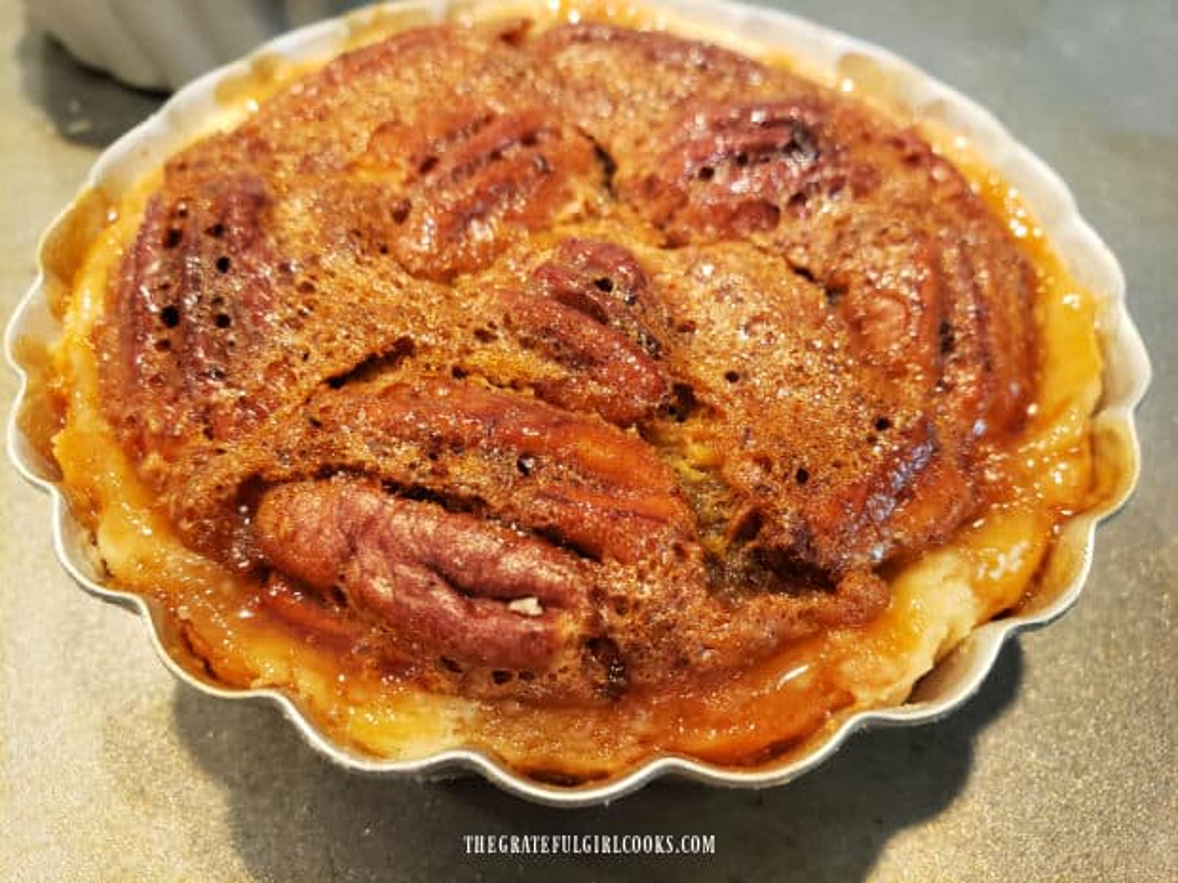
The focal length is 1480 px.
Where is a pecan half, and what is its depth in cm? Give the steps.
Pixel: (513, 460)
Endpoints: (320, 403), (688, 513)
Size in the image = √((688 − 320)² + (513 − 403)²) = 384 px
Real size ≈ 3.1 cm
Depth = focal length × real size / size in the image = 1480 × 3.1 / 384 = 11.9 cm
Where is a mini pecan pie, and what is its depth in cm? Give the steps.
Pixel: (561, 388)
Endpoints: (97, 380), (1040, 395)
Size in the image = √((1040 − 97)² + (395 − 380)²) = 943 px
Real size ≈ 8.2 cm
Depth = focal length × real size / size in the image = 1480 × 8.2 / 943 = 12.9 cm
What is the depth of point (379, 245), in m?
0.14
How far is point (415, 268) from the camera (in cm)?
13.4
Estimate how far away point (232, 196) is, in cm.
13.5
